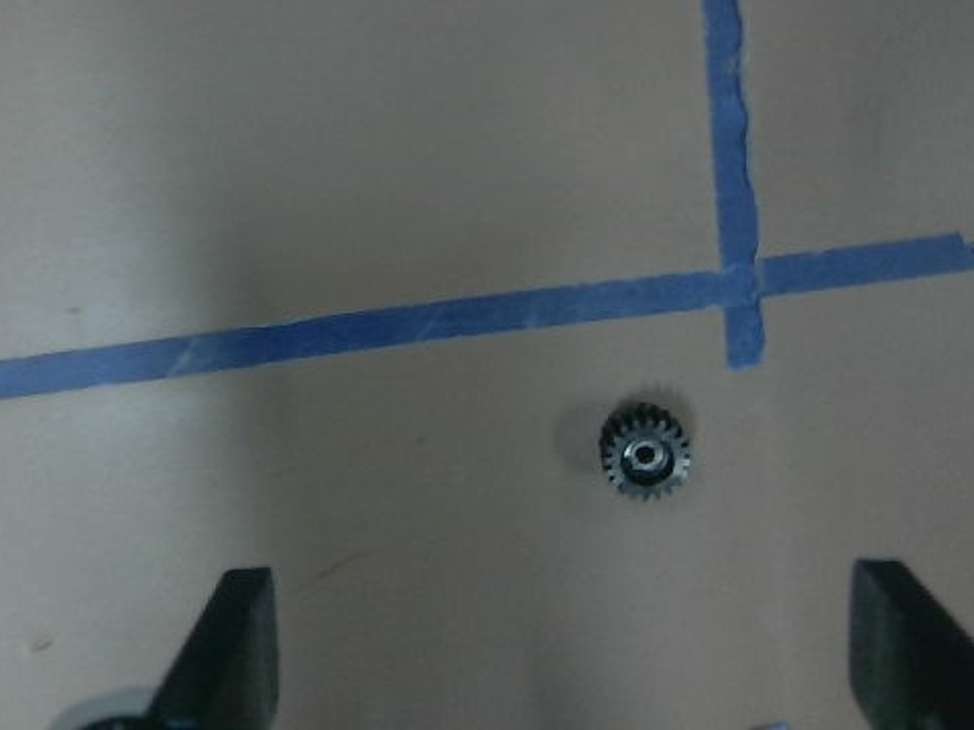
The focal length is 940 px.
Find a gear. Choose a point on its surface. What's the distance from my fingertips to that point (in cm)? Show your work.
Where the fingertips would meet: at (556, 583), depth ~ 16.0 cm
Gear: at (643, 440), depth ~ 23.0 cm
Ahead = object depth - fingertip depth = 23.0 - 16.0 = 7.0 cm
Right of the fingertips ~ 2.7 cm
Down from the fingertips ~ -1.0 cm
Distance = sqrt(ahead**2 + right**2 + down**2) = sqrt(7.0**2 + 2.7**2 + (-1.0)**2) = 7.6 cm
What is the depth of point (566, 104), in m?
0.224
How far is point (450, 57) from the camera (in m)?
0.222
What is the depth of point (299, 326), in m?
0.234
